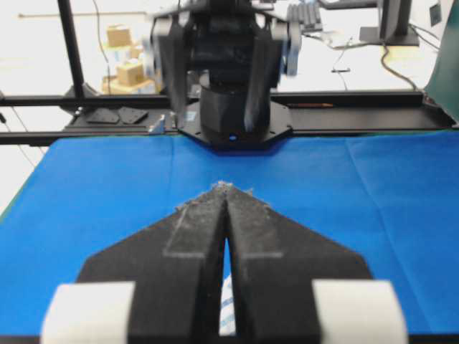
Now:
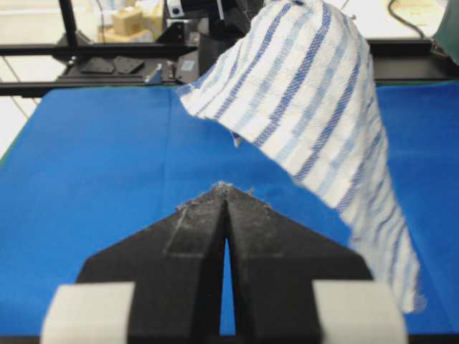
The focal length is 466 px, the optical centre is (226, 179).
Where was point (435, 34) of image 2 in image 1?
[426, 86]
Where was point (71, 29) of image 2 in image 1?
[78, 81]
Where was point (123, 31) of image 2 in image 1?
[127, 81]
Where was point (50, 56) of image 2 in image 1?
[58, 106]
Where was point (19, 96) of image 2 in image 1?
[27, 145]
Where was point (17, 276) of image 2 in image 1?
[21, 320]
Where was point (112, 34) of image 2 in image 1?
[117, 84]
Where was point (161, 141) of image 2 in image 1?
[164, 188]
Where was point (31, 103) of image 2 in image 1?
[38, 152]
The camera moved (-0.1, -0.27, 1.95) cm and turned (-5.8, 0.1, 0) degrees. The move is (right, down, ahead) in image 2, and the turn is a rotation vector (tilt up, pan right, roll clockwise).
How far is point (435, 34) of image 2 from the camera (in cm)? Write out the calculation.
In image 1: (426, 86)
Lens distortion: small
With the camera's turn undone = (426, 86) rotated by (5.8, -0.1, 0) degrees = (430, 36)
Disparity in x = 430 - 435 = -5 px, too small to triangulate
Estimated depth ~ 91.0 cm
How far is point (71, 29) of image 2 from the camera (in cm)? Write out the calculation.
In image 1: (78, 81)
Lens distortion: small
With the camera's turn undone = (78, 81) rotated by (5.8, -0.1, 0) degrees = (73, 30)
Disparity in x = 73 - 71 = 2 px, too small to triangulate
Estimated depth ~ 91.3 cm
